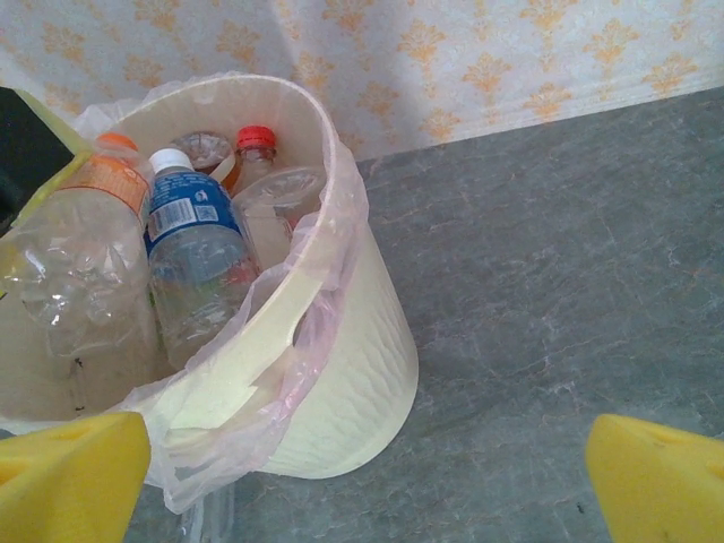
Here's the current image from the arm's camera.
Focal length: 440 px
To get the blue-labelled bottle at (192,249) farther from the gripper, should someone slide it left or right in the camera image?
left

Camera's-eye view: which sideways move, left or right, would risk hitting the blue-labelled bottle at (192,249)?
left

